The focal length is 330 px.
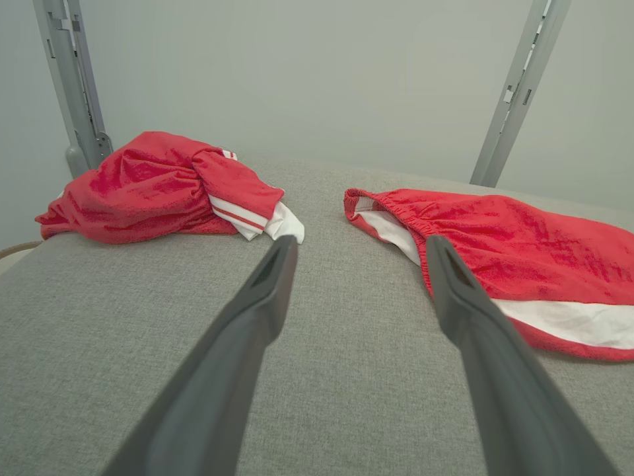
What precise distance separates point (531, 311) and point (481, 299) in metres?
0.226

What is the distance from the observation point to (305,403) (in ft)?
0.690

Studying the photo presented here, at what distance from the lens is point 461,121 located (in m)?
0.740

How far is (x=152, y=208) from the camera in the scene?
0.288 meters

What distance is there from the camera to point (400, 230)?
0.321m

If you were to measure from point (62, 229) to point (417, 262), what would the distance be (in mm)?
356

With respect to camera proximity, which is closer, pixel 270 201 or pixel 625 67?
pixel 270 201

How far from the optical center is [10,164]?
61.1 centimetres

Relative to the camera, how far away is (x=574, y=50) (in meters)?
0.624

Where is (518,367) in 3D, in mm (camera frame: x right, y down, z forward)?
(39, 25, 59)

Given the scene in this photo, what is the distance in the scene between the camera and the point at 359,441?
196mm

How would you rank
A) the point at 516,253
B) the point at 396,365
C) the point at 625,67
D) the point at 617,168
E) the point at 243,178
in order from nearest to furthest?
the point at 396,365
the point at 516,253
the point at 243,178
the point at 625,67
the point at 617,168

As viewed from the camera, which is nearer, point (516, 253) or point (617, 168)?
point (516, 253)

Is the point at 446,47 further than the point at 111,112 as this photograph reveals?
No

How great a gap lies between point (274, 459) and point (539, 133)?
87.1 cm

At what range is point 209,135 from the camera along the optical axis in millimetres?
845

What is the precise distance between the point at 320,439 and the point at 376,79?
72.3cm

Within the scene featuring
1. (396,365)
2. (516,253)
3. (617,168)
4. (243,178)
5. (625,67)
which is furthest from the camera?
(617,168)

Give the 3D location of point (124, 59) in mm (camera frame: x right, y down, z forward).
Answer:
(-444, -414, 766)

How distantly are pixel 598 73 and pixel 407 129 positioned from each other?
44.4 cm

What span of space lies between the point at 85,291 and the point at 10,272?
9.4 cm

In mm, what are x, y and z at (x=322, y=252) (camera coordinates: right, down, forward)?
(6, 14, 317)

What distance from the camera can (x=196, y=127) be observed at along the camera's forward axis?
2.753ft
